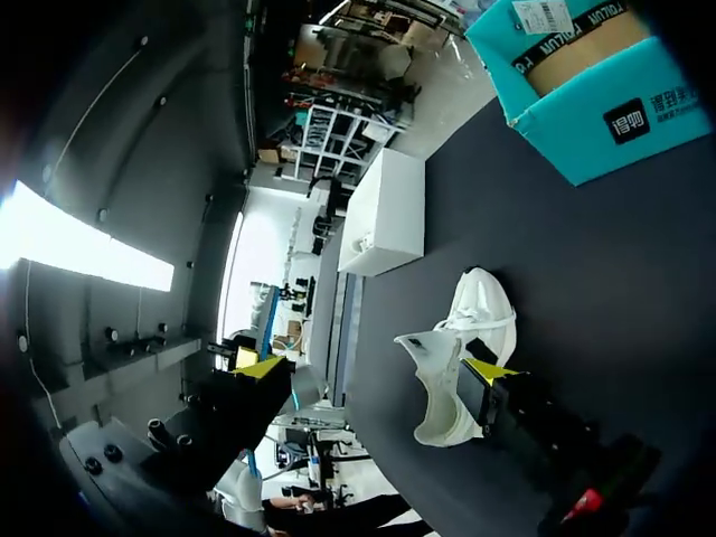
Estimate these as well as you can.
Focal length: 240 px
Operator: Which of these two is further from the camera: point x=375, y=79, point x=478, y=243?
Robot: Point x=375, y=79
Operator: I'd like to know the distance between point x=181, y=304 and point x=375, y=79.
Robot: Roughly 5.59 metres
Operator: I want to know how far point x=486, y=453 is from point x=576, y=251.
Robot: Roughly 0.34 metres
